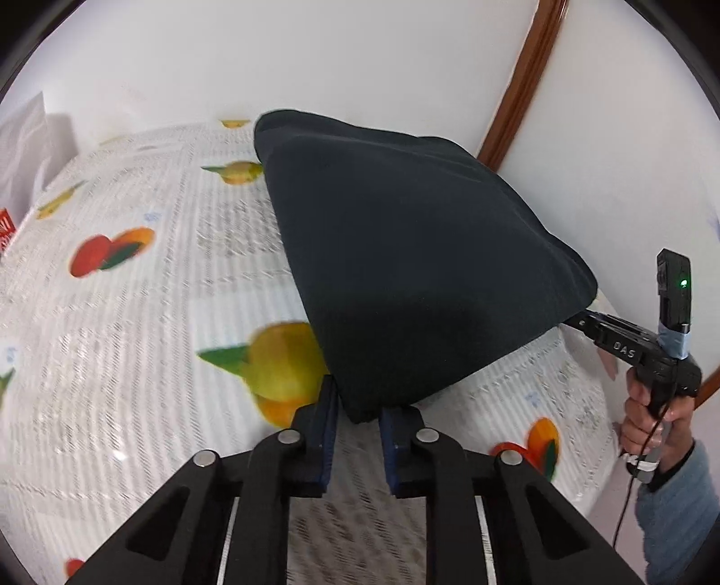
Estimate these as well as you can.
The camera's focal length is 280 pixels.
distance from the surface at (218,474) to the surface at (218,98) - 53.2 cm.
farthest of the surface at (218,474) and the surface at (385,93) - The surface at (385,93).
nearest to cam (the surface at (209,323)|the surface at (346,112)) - The surface at (209,323).
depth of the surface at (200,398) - 11.3 cm.
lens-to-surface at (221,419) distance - 11.1 cm.
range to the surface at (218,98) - 32.7 cm.
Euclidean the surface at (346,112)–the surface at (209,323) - 48.9 cm.
